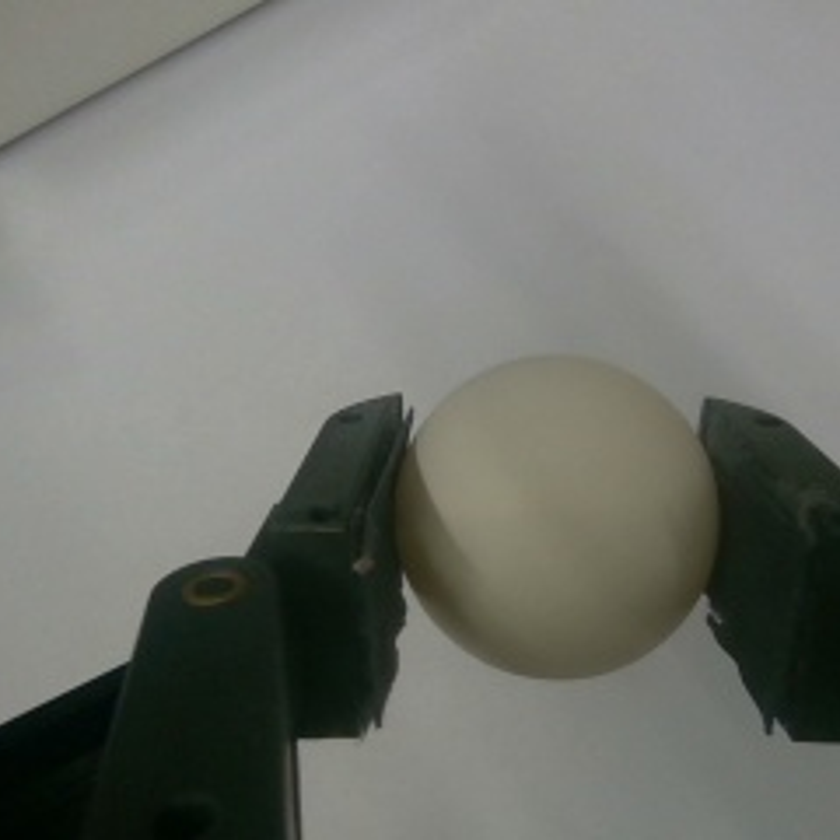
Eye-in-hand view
Jaw opening for the cream ball in inches? Digits only.
1.5
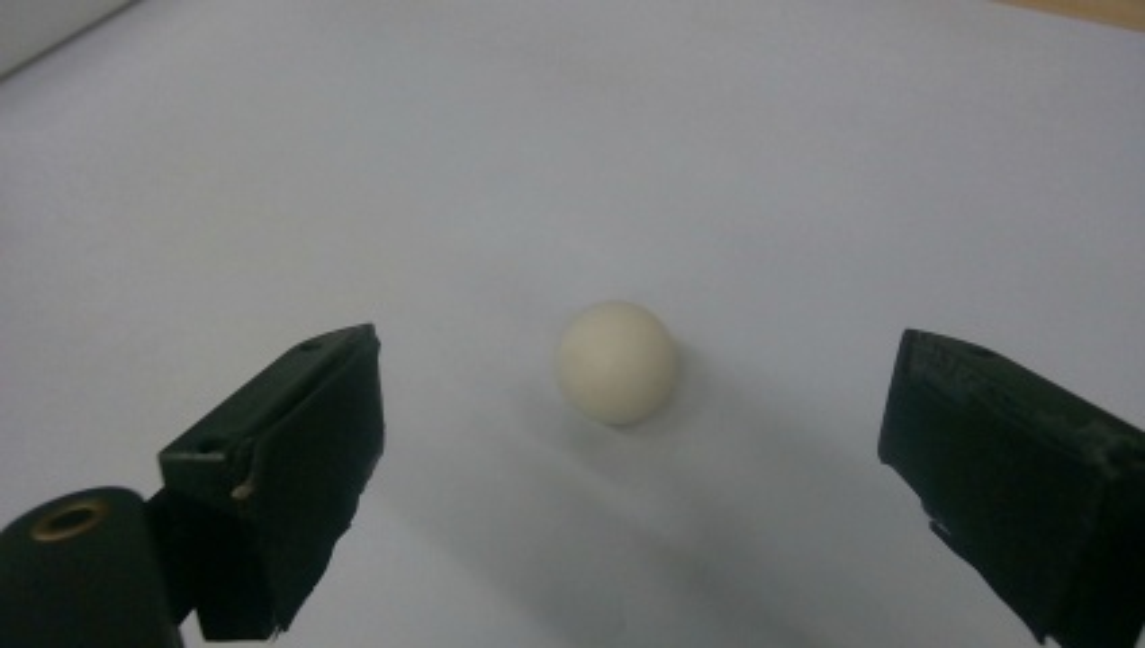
Jaw opening for the ball in inches? Digits only.
1.6
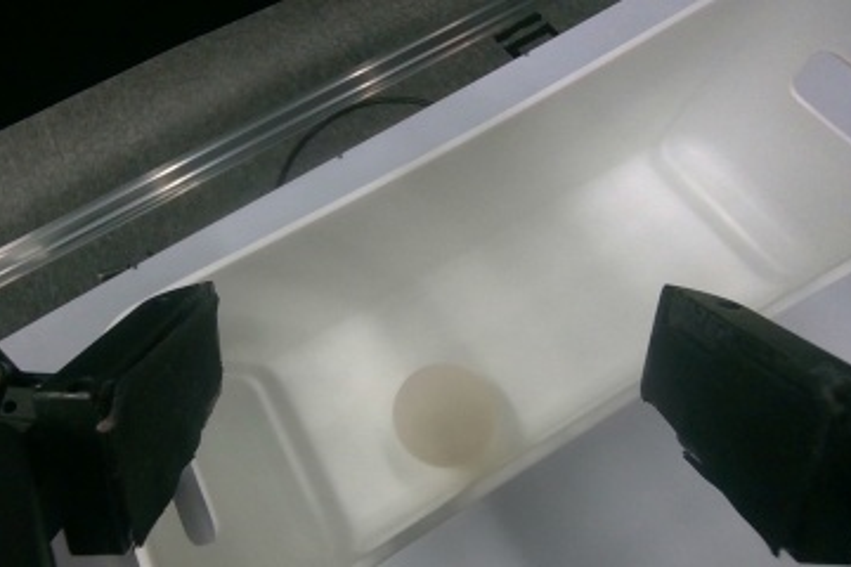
Jaw opening for the small pale ball in inches? Digits only.
1.8
